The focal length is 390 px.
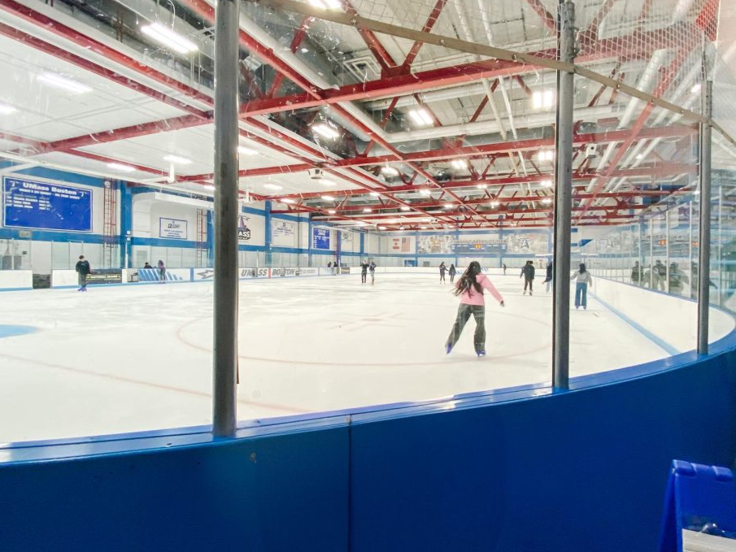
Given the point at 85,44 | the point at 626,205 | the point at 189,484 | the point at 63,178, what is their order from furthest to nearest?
the point at 63,178 → the point at 626,205 → the point at 85,44 → the point at 189,484

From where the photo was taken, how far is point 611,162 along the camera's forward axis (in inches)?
300

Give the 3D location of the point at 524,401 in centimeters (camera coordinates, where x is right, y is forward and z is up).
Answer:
(57, 138, -45)

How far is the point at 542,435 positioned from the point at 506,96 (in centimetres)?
593

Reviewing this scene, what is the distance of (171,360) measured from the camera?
14.5ft

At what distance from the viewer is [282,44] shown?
3.39 metres

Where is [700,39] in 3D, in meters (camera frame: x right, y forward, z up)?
(2.09, 2.29, 1.48)

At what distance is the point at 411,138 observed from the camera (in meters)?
9.11

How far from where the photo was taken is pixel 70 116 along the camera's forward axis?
855cm

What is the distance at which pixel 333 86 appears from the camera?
6.83m

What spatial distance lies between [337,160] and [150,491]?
435 inches

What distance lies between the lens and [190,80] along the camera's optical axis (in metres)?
4.95

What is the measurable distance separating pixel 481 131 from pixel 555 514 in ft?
27.1

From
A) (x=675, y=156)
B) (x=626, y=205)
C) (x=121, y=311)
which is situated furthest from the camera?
(x=626, y=205)

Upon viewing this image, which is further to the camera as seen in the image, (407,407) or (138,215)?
(138,215)

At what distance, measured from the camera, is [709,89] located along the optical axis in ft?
7.29

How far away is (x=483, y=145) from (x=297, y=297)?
280 inches

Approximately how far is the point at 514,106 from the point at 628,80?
5.62 m

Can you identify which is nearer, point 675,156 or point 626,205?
point 675,156

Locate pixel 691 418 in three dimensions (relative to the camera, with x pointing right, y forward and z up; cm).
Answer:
(161, 186, -70)

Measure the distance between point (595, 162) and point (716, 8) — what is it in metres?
6.66

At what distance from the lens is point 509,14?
192 cm

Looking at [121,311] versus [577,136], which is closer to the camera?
[577,136]
